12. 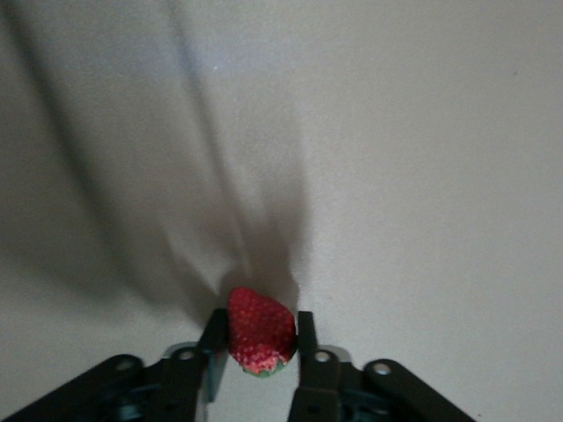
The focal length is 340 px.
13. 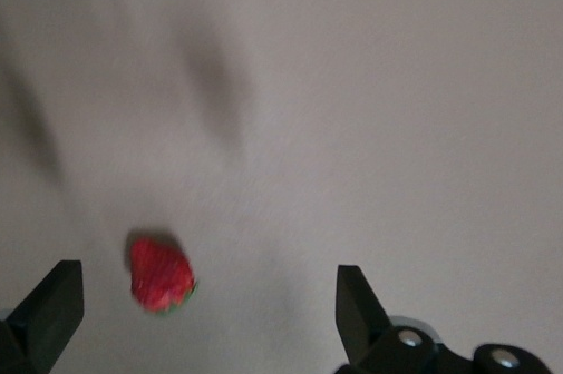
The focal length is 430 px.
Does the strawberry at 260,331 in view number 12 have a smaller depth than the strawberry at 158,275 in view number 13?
Yes.
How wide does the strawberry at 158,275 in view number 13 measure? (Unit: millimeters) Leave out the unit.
30
